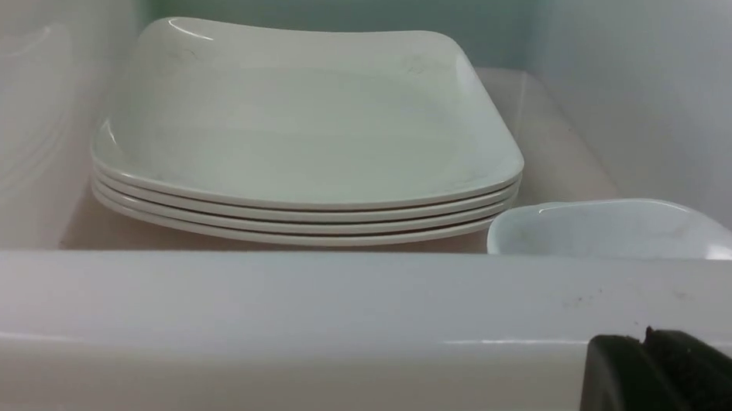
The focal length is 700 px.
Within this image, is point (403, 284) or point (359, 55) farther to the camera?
point (359, 55)

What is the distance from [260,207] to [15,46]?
0.134 m

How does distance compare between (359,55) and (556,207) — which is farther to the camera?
(359,55)

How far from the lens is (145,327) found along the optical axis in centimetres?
13.7

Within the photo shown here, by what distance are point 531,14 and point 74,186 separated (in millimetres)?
391

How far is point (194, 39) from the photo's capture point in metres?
0.503

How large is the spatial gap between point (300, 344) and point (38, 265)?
2.25 inches

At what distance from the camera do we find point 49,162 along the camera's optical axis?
35.9 centimetres

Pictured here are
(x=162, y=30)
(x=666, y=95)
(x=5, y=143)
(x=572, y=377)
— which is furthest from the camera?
(x=162, y=30)

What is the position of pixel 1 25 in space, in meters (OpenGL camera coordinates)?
(-0.161, 0.080, -0.314)

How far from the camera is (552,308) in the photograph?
0.468ft

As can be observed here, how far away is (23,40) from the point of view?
1.099 ft

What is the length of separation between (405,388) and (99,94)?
1.180 ft

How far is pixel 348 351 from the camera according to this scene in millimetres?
136

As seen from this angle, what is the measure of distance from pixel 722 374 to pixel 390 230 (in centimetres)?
25.1

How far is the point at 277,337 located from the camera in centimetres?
13.7

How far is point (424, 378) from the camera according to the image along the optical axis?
0.138 m

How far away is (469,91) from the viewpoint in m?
0.475

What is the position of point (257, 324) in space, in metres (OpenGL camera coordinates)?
(-0.021, -0.024, -0.138)

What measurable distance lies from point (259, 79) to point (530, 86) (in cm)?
23.6

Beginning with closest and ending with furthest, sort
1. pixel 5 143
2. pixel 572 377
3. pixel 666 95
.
pixel 572 377 → pixel 5 143 → pixel 666 95

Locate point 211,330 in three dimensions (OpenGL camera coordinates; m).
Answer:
(-0.030, -0.024, -0.137)

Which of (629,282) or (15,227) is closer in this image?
(629,282)
